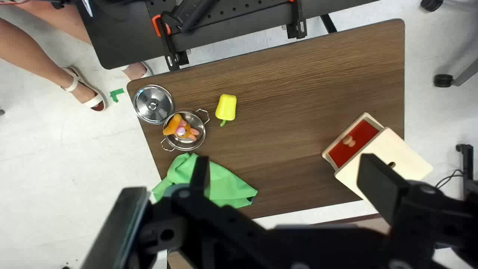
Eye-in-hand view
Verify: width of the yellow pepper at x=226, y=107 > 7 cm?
No.
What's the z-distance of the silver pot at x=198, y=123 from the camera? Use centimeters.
About 65.9 cm.
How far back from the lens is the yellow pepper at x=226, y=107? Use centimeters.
About 59.7 cm.
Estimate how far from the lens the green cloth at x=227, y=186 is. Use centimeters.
About 70.7 cm.
